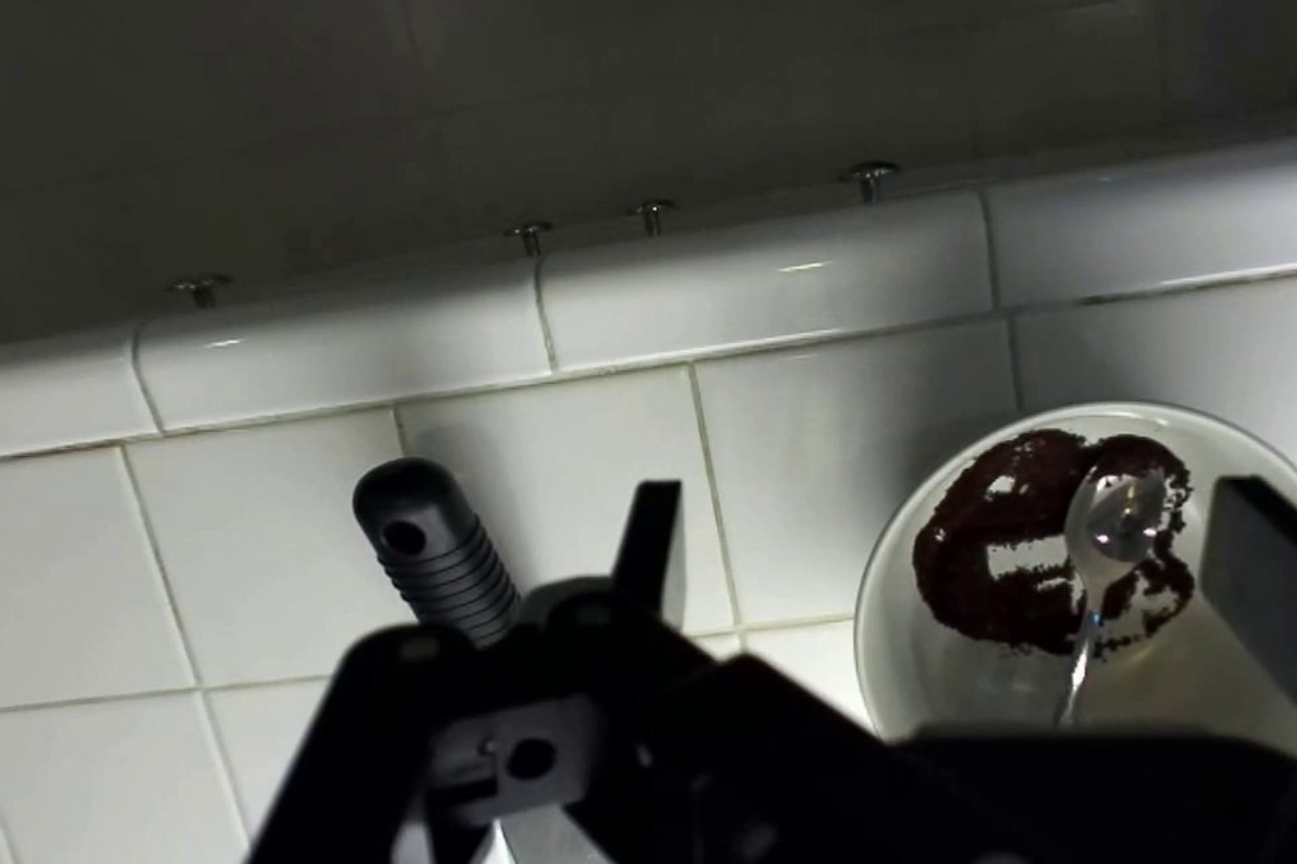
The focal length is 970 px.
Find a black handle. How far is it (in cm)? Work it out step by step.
Location: (417, 520)
Endpoints: (392, 580), (482, 526)
Size in pixels = √((482 − 392)² + (580 − 526)²) = 105 px
True size ≈ 3.4 cm
Distance = focal length × true size ÷ size in pixels = 970 × 3.4 ÷ 105 = 31.4 cm
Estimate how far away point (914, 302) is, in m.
0.33
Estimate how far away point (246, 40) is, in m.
1.29
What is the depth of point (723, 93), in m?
1.25
